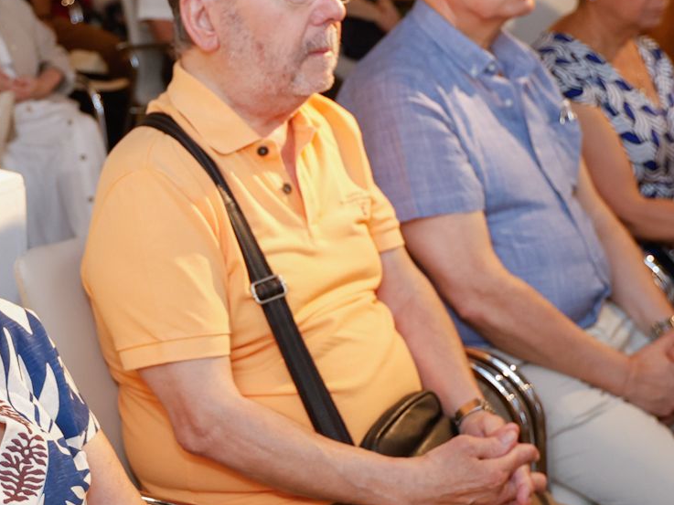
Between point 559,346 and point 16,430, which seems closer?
point 16,430

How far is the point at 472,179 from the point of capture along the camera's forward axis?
207 centimetres

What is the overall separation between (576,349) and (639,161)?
0.74 m

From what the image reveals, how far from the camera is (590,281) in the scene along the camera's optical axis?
2.27m

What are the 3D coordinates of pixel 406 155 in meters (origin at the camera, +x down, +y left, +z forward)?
(-0.16, -0.11, 2.05)

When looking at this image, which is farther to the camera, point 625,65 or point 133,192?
point 625,65

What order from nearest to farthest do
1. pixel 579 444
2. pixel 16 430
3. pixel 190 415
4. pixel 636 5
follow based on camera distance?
pixel 16 430 < pixel 190 415 < pixel 579 444 < pixel 636 5

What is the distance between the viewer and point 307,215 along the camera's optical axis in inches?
69.6

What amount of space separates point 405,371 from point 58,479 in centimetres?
68

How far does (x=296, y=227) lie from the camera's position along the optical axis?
1.74 meters

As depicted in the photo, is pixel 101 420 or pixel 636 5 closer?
pixel 101 420

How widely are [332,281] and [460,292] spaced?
1.30 ft

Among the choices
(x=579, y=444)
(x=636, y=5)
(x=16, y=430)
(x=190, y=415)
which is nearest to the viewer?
(x=16, y=430)

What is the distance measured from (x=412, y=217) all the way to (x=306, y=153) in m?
0.29

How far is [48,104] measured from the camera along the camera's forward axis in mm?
3786

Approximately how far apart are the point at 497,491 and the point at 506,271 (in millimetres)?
551

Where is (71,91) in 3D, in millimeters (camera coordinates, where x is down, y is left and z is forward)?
(-562, 923, 4173)

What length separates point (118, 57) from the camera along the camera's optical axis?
5.03 m

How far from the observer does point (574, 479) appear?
2.05 metres

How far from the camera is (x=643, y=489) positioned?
2014mm

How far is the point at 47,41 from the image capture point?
4122mm

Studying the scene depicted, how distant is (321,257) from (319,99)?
0.34 meters

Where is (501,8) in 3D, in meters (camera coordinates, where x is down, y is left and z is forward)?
(-0.43, -0.29, 2.21)
